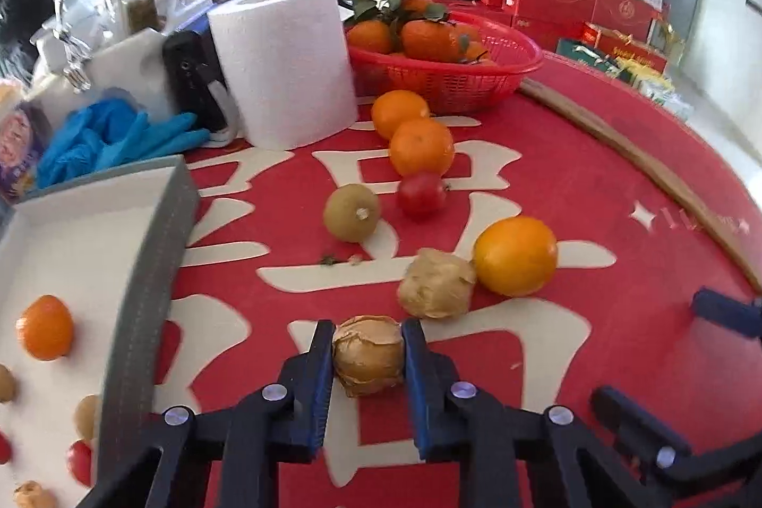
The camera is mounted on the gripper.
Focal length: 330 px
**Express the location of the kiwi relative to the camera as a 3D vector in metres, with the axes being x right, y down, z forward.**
[-0.006, -0.015, 0.140]

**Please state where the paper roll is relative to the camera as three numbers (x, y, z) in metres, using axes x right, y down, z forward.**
[-0.046, -0.105, 0.158]

